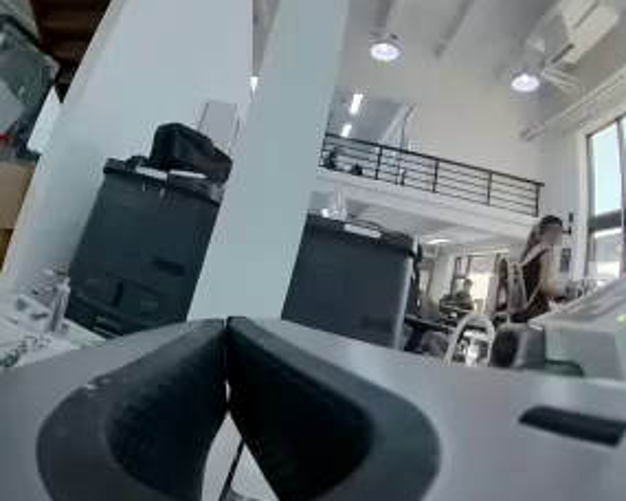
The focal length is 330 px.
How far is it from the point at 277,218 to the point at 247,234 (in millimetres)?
82

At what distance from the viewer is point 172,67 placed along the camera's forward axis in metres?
1.612

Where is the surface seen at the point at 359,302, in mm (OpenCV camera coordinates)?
(159, 179, 1200)

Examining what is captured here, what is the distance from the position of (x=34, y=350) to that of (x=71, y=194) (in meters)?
0.764

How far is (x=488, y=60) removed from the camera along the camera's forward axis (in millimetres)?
4631

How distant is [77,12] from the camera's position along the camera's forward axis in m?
1.679

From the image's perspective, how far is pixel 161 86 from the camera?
1.564m

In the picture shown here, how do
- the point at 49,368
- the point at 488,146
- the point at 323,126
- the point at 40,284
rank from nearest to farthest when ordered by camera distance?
the point at 49,368
the point at 323,126
the point at 40,284
the point at 488,146

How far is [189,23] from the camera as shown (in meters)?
1.629

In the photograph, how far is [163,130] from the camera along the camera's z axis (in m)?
1.120

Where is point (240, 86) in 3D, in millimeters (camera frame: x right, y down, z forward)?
(-707, -1694, 3100)

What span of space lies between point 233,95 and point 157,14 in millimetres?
1773

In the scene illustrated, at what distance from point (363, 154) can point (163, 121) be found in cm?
524.0

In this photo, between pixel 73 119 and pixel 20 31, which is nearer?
pixel 73 119

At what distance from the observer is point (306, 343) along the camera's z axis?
0.100 m

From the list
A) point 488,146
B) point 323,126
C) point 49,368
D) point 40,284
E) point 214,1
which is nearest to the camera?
point 49,368

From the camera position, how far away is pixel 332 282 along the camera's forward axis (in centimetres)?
117.7

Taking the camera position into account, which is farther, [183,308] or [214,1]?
[214,1]

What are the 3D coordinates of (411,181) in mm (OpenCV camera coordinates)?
(1929, -1265, 6417)

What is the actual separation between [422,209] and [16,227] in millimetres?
5976

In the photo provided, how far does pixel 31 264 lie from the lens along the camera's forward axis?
3.328 feet

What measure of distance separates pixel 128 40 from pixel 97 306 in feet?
3.863

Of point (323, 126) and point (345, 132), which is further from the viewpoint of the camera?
point (345, 132)
